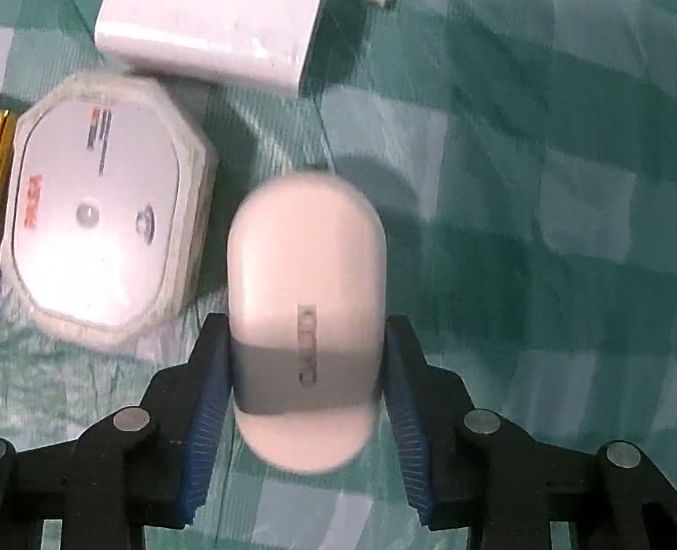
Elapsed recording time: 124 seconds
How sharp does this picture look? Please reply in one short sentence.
The picture is a bit soft and grainy, so fine print is hard to read.
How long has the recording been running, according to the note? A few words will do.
124 seconds
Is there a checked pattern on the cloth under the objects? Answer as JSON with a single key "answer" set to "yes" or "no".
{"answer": "yes"}
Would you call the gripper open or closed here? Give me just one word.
Open
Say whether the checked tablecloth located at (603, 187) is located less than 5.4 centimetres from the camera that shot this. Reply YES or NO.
NO
